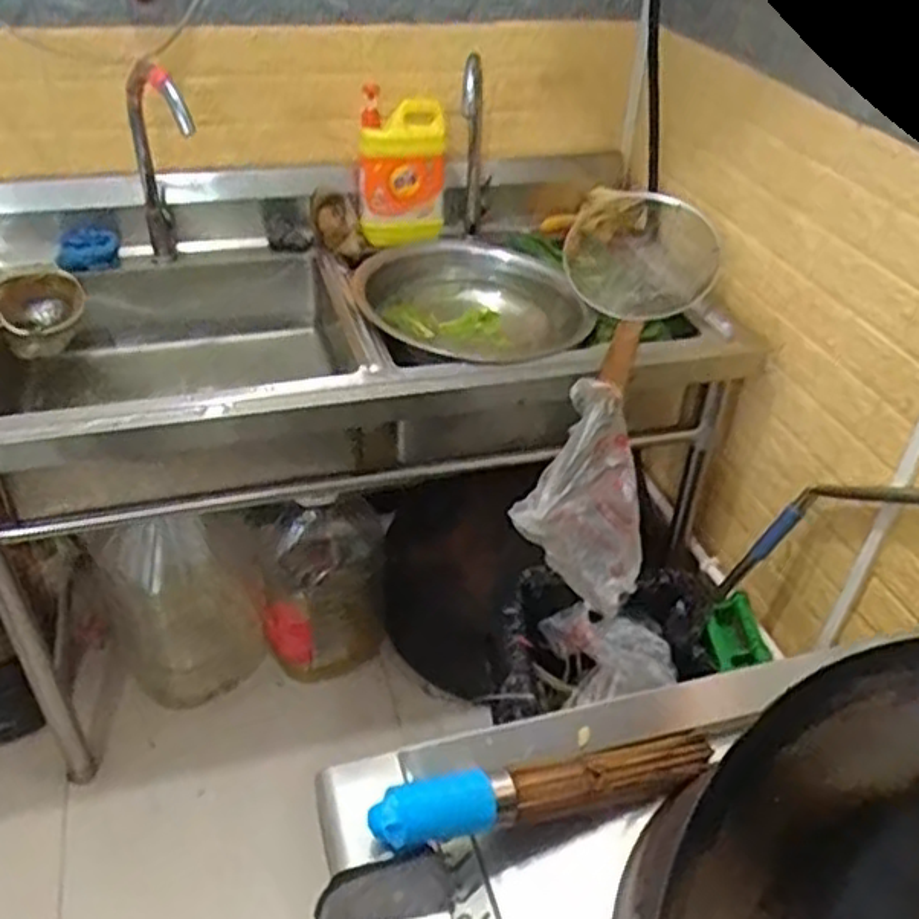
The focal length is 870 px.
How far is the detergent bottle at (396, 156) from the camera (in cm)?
136.9
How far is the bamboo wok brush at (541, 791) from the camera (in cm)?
70.4
